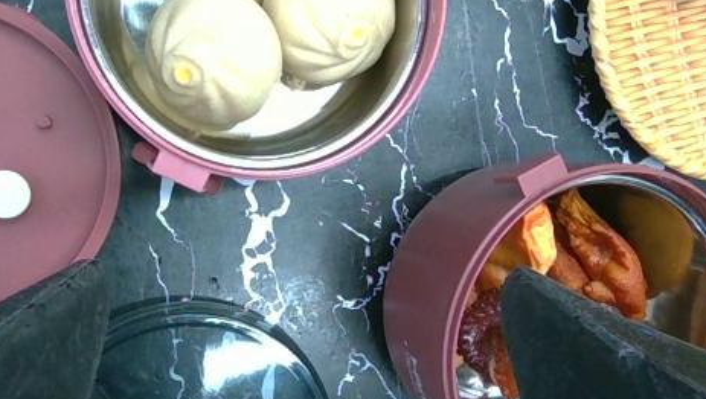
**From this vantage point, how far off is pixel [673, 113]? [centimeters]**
about 36.0 centimeters

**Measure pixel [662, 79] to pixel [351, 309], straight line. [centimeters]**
about 20.6 centimeters

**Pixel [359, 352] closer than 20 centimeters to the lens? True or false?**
false

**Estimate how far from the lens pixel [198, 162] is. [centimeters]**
about 24.1 centimeters

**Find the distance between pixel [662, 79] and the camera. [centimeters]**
about 36.0 centimeters

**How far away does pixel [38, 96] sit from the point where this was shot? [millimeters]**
about 279 millimeters

